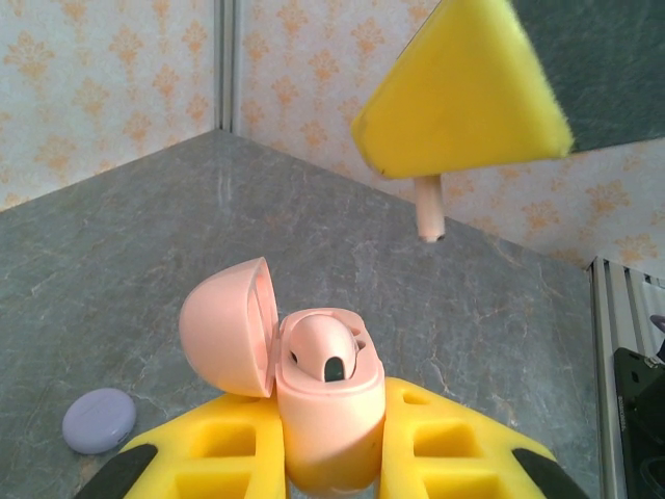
Depth reading at the pink rounded plastic charging case at (326, 415)? Report lengths in cm.
6.7 centimetres

The spot at (554, 44) is how far from the camera? Report lengths in cm.
6.6 centimetres

The spot at (55, 415) is it farther from camera than the spot at (457, 269)?
nope

Need depth of the spot at (327, 369) from the camera. Report lengths in cm.
6.9 centimetres

From where this photo was taken, how far away is the spot at (99, 267)? Report lengths in cm.
45.4 centimetres

Estimate, in the real 3D scene, the distance from the spot at (55, 415) to the pink rounded plastic charging case at (326, 415). Report lengths in cm.
34.7 centimetres

